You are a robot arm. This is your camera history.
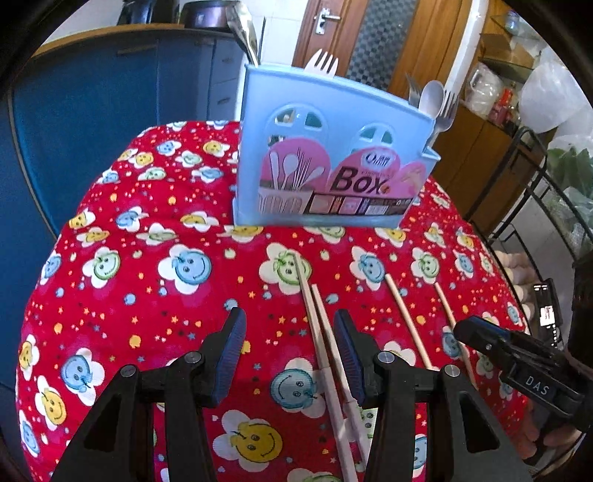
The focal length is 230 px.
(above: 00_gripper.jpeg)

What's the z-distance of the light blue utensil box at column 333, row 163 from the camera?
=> Approximately 0.157 metres.
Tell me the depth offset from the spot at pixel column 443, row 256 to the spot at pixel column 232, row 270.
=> Approximately -0.061 metres.
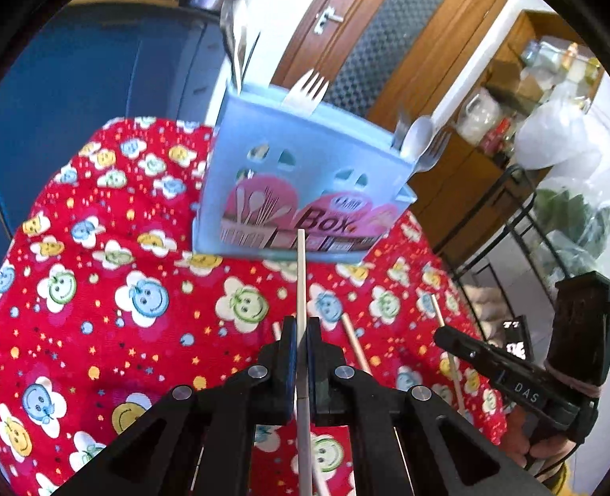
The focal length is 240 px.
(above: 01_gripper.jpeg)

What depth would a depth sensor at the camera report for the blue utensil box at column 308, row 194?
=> Approximately 0.168 metres.
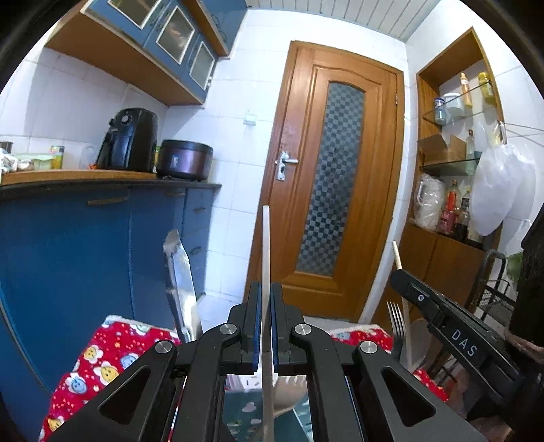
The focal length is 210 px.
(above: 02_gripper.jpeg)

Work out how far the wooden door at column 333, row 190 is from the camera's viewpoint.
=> Approximately 1.222 metres.
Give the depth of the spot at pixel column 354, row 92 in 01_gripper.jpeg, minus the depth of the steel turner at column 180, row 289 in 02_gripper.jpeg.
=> 0.981 metres.
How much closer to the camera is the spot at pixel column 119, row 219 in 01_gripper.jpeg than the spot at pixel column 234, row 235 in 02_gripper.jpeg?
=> 1.157 metres.
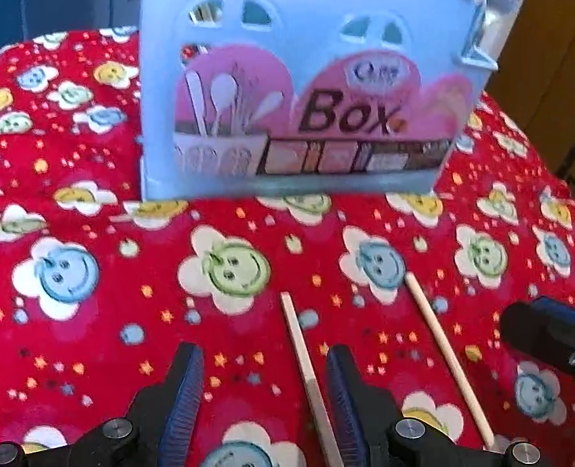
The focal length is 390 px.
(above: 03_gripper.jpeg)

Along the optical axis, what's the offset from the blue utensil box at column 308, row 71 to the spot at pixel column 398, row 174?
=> Approximately 0.072 metres.
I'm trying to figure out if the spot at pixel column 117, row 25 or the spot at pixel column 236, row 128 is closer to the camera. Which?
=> The spot at pixel column 236, row 128.
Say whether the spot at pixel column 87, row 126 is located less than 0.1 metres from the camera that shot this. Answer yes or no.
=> No.
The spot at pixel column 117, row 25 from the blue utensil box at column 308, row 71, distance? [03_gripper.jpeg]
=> Approximately 1.066 metres.
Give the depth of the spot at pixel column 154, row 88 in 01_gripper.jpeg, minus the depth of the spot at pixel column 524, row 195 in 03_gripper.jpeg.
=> 0.279 metres.
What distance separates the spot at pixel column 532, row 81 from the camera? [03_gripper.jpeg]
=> Approximately 0.915 metres.
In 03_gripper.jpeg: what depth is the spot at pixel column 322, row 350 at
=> Approximately 0.156 metres.
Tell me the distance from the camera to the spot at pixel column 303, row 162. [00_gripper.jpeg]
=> Approximately 0.154 metres.
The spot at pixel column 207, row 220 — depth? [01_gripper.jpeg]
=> Approximately 0.171 metres.
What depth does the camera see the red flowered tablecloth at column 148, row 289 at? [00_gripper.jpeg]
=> Approximately 0.136 metres.
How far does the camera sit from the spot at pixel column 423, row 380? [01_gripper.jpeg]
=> Approximately 0.197 metres.
